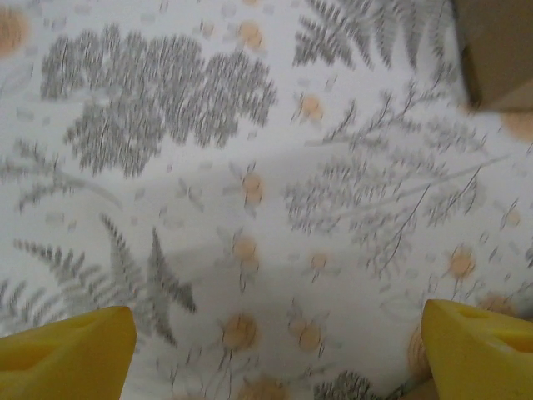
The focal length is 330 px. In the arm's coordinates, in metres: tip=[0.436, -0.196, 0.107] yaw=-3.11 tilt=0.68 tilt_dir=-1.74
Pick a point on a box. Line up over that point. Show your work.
Box: pixel (495, 28)
Where the gripper would land: (249, 296)
Offset right in the picture ~ 0.144 m
Offset up in the picture ~ 0.152 m
Picture right, in the arm's axes = (cos(yaw), sin(yaw)) = (cos(-3.11), sin(-3.11)) = (-1.000, -0.032)
Picture up, in the arm's axes = (-sin(yaw), cos(yaw)) = (0.032, -1.000)
Move = offset right * picture right + offset up * picture up = 0.144 * (-1.000, -0.032) + 0.152 * (0.032, -1.000) = (-0.139, -0.157) m
New position = tip + move = (0.436, -0.196) + (-0.139, -0.157) = (0.297, -0.353) m
Distance to move = sqrt((-0.139)**2 + (-0.157)**2) = 0.210 m
Lined up already (within 0.02 m)? 0.210 >= 0.02, so no
